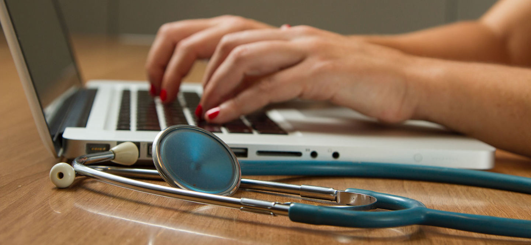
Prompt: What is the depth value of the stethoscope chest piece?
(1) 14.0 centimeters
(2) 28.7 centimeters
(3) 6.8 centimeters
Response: 2

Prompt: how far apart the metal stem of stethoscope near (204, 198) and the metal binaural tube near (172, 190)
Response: 1.4 centimeters.

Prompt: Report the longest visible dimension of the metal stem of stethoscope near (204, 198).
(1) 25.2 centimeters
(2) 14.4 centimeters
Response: 2

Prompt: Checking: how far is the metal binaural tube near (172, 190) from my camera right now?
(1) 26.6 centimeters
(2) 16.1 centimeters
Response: 1

